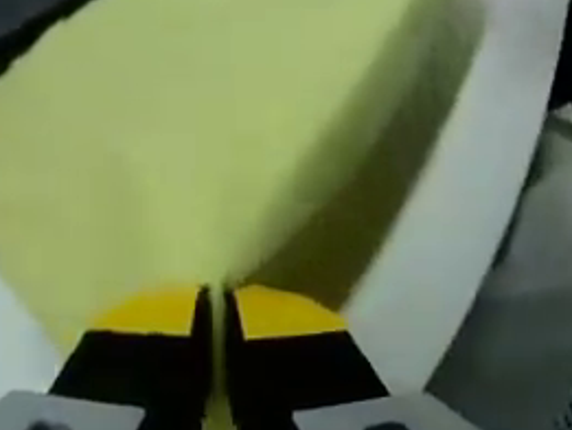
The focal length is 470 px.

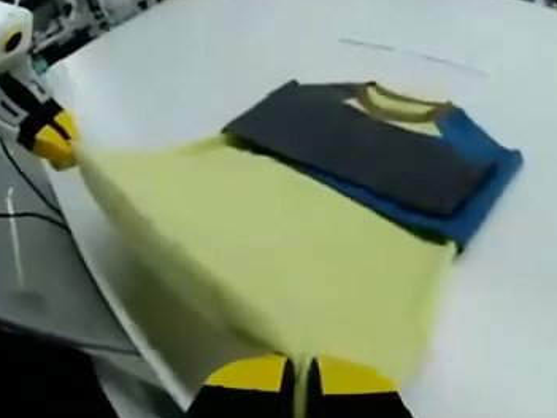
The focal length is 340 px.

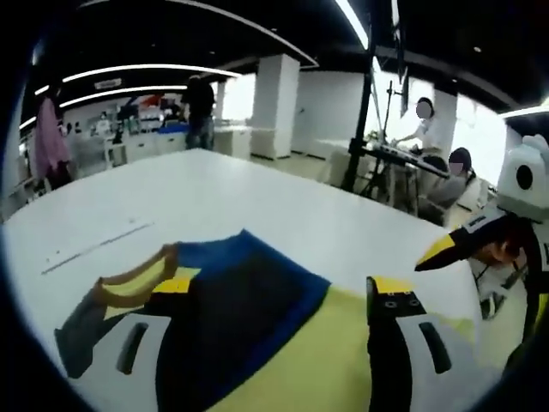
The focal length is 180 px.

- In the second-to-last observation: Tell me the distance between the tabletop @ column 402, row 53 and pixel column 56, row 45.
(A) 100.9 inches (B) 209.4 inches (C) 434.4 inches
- (B) 209.4 inches
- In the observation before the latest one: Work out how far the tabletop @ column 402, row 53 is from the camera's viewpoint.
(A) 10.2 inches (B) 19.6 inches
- (B) 19.6 inches
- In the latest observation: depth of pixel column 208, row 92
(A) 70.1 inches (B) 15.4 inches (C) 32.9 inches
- (A) 70.1 inches
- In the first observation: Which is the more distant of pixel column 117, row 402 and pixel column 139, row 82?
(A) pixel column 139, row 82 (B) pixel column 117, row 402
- (A) pixel column 139, row 82
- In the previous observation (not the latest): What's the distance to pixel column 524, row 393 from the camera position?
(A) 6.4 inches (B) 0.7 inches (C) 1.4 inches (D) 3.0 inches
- (A) 6.4 inches
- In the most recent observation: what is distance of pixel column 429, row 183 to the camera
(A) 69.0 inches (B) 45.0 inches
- (B) 45.0 inches
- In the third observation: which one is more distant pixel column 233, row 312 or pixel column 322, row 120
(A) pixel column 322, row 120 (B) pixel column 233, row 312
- (A) pixel column 322, row 120
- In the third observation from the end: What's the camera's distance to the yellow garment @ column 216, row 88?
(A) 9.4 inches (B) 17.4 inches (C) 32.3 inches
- (A) 9.4 inches
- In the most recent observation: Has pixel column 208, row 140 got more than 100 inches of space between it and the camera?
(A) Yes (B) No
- (B) No
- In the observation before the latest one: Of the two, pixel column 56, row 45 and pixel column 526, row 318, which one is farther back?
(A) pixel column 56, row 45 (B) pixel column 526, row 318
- (A) pixel column 56, row 45
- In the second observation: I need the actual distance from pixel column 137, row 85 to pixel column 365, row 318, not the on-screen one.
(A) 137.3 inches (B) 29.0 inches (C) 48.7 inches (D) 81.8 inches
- (B) 29.0 inches
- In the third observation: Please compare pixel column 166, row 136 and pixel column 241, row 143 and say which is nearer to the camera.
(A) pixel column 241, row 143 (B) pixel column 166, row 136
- (B) pixel column 166, row 136
